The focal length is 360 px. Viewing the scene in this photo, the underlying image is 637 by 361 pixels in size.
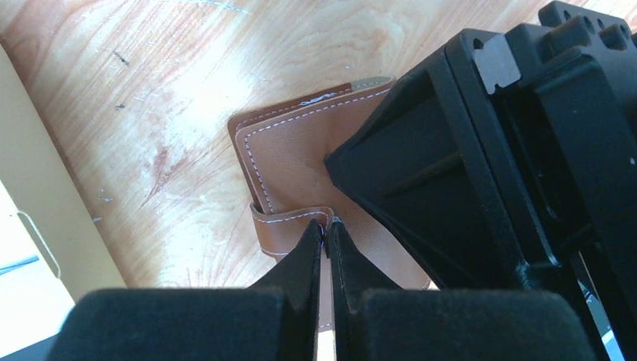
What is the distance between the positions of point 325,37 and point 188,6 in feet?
0.18

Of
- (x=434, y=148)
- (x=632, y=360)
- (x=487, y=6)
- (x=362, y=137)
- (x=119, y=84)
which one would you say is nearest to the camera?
(x=632, y=360)

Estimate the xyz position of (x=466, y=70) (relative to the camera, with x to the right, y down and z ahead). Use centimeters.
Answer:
(2.9, -2.2, 6.9)

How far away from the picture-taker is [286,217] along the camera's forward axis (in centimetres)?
14.7

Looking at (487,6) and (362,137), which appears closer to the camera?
(362,137)

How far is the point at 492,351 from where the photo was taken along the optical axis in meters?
0.03

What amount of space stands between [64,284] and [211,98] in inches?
3.37

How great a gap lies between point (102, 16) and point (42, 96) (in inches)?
1.51

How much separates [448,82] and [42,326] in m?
0.20

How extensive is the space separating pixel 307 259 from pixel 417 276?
98 mm

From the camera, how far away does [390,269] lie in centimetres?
17.2

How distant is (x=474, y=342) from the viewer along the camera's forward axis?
3.0cm

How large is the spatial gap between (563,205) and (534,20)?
0.15 metres

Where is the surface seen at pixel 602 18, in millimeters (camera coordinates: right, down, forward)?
(68, -39, 82)

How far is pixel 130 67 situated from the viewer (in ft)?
0.46

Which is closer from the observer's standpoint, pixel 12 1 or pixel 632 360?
pixel 632 360

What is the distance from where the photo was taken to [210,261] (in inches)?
6.93

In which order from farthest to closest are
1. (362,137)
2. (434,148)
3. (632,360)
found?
1. (362,137)
2. (434,148)
3. (632,360)

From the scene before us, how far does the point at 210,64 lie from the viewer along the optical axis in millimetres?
146

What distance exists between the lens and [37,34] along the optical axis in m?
0.13

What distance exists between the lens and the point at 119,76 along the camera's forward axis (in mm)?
141

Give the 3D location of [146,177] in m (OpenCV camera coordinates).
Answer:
(-0.075, -0.001, 0.156)

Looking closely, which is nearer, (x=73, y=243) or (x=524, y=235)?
(x=524, y=235)
